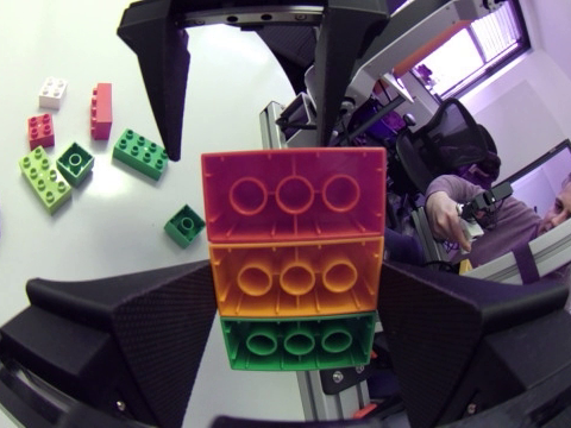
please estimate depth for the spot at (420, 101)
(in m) Its depth is about 2.79 metres.
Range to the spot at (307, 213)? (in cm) Approximately 10 centimetres.
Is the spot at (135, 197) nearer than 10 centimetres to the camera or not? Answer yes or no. no
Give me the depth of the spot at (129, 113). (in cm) Looks like 28 centimetres.
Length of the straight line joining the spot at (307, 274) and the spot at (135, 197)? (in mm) Roughly 226 millimetres in a straight line.
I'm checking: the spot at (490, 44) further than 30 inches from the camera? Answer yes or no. yes
